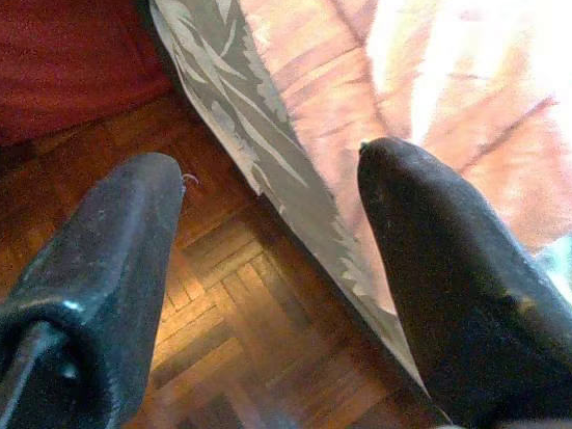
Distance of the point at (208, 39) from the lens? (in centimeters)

32.0

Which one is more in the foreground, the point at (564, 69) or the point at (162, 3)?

point at (564, 69)

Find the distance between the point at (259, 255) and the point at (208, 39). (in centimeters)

35.3

